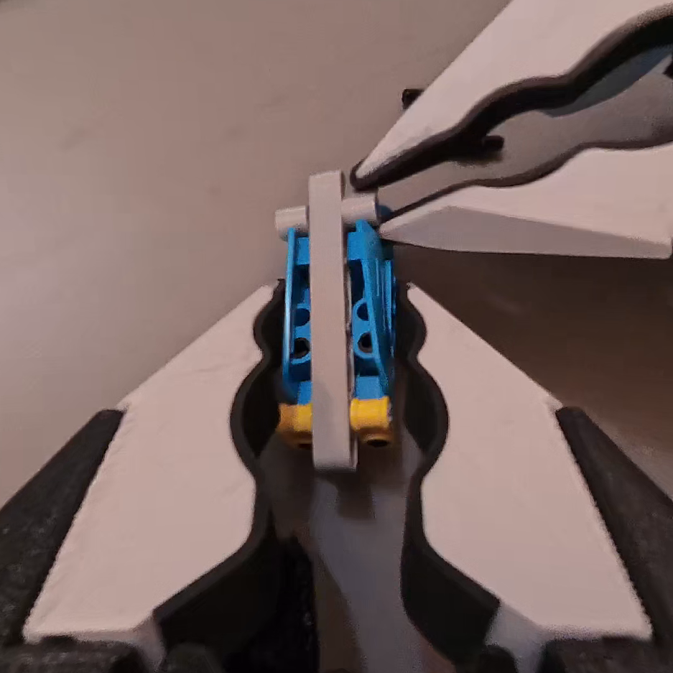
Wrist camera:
How far into the scene is the small blue toy assembly @ (x=338, y=325), counting from the camera?
1) 87 millimeters 2) 259 millimeters 3) 180 millimeters 4) 125 millimeters
-> 4
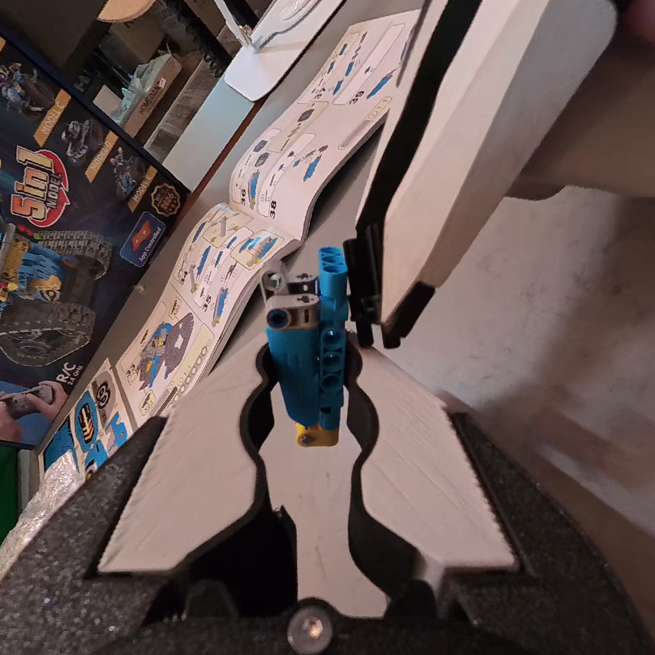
How far into the scene is the small blue brick assembly @ (x=311, y=359), counting from the camera?
1) 60 millimeters 2) 488 millimeters 3) 120 millimeters 4) 242 millimeters
-> 3
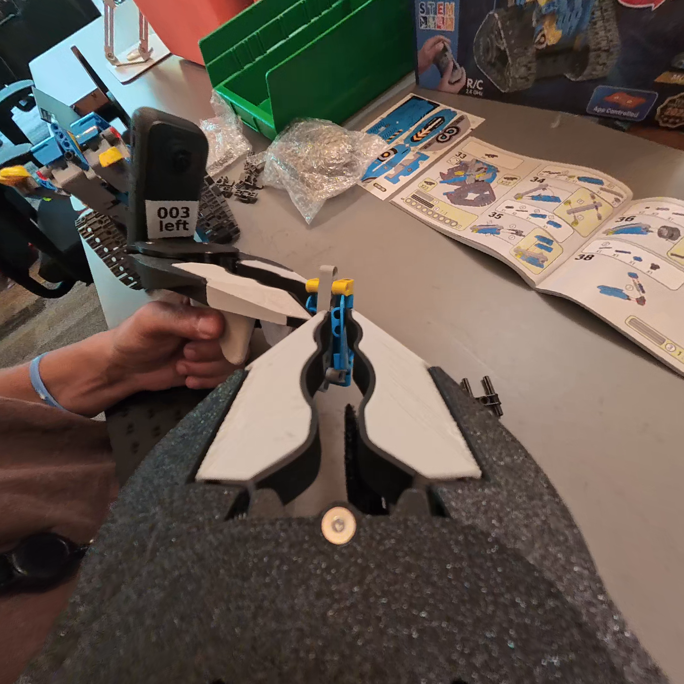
How far into the scene is the sticker sheet @ (x=414, y=136), counting from the camera?
1) 766 millimeters 2) 373 millimeters
-> 2
